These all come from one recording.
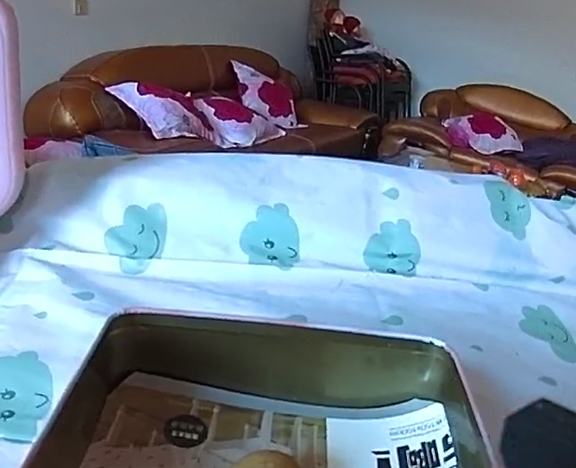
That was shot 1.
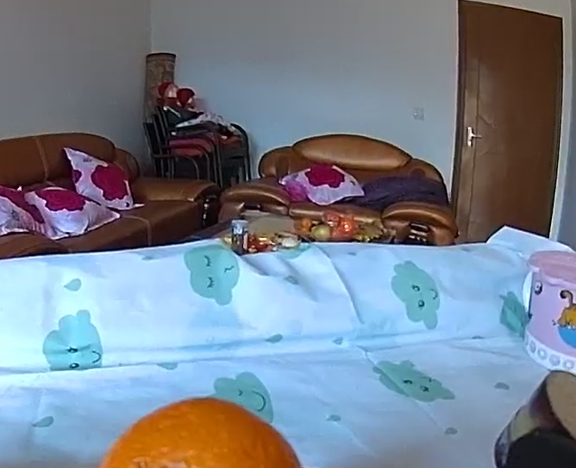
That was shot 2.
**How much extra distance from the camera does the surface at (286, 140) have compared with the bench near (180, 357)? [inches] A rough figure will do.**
157

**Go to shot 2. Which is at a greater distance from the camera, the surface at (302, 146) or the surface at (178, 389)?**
surface at (302, 146)

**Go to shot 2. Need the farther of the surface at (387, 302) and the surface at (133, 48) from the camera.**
surface at (133, 48)

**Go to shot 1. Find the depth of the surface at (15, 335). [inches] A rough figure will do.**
10

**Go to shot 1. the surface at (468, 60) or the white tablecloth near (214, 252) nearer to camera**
white tablecloth near (214, 252)

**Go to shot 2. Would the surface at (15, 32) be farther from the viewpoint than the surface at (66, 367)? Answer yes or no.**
Yes

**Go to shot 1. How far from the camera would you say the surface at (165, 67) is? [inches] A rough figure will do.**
106

